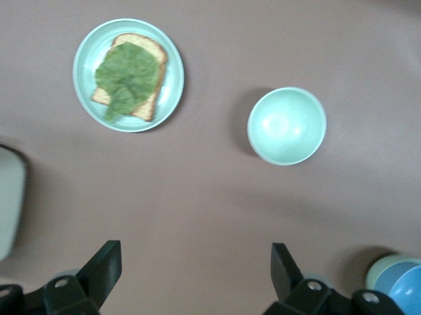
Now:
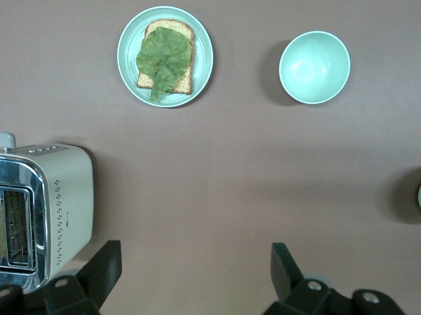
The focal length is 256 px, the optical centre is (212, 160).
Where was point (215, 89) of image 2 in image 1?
[179, 122]
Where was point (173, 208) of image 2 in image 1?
[110, 238]
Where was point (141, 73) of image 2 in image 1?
[98, 87]
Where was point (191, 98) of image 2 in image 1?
[151, 126]
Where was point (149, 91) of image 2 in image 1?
[105, 108]
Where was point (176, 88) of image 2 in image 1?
[135, 113]
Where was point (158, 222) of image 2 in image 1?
[89, 250]
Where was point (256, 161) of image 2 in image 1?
[209, 207]
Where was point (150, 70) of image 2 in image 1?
[109, 86]
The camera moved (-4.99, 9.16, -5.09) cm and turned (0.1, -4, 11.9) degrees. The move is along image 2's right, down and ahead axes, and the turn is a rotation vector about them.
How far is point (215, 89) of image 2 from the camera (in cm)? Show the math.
In image 1: (179, 122)
Lens distortion: small
With the camera's turn undone = (179, 122) rotated by (-0.1, 4, -11.9) degrees = (190, 128)
Parallax in y = 128 − 89 = 39 px
Pixels from centre = 128 − 160 = -32 px
Depth = (focal length × move down − pixels from centre × move ahead) / parallax = (256 × 9.16 − (-32) × (-5.09)) / 39 = (2344.96 − 162.88) / 39 = 2182.08 / 39 = 56.0 cm
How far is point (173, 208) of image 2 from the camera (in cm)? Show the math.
In image 1: (110, 238)
Lens distortion: small
With the camera's turn undone = (110, 238) rotated by (-0.1, 4, -11.9) degrees = (148, 254)
Parallax in y = 254 − 208 = 46 px
Pixels from centre = 254 − 160 = 94 px
Depth = (focal length × move down − pixels from centre × move ahead) / parallax = (256 × 9.16 − 94 × (-5.09)) / 46 = (2344.96 − (-478.46)) / 46 = 2823.42 / 46 = 61.4 cm
